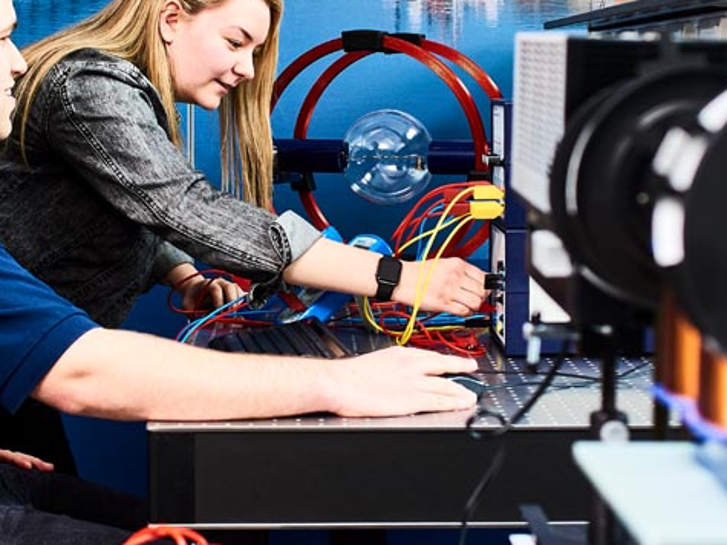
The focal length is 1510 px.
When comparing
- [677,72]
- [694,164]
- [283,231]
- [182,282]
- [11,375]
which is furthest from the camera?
[182,282]

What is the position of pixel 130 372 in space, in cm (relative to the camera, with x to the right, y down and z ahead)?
(-25, 11, 161)

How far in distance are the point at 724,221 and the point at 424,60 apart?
1.95 metres

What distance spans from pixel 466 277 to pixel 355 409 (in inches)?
20.8

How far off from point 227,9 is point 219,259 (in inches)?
19.7

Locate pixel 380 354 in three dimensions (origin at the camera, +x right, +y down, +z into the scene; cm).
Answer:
(2, 10, 181)

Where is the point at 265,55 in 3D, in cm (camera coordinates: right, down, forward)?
(-17, -38, 264)

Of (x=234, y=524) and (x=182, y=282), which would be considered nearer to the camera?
(x=234, y=524)

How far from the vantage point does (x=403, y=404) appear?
1.73m

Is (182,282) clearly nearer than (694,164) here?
No

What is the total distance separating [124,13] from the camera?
247 cm

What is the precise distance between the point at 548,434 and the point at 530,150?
741mm

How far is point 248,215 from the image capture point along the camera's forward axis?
2.17 meters

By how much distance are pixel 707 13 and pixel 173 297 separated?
1508 mm

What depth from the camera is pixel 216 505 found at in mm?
1691

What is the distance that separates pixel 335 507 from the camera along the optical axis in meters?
1.70

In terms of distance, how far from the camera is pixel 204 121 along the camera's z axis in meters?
3.14

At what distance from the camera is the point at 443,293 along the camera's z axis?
2.20 metres

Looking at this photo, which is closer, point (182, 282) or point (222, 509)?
point (222, 509)

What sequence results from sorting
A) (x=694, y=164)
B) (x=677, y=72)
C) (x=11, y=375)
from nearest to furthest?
(x=694, y=164), (x=677, y=72), (x=11, y=375)

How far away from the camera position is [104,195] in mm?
2204

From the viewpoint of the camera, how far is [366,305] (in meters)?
2.30

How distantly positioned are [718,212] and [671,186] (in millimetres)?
75
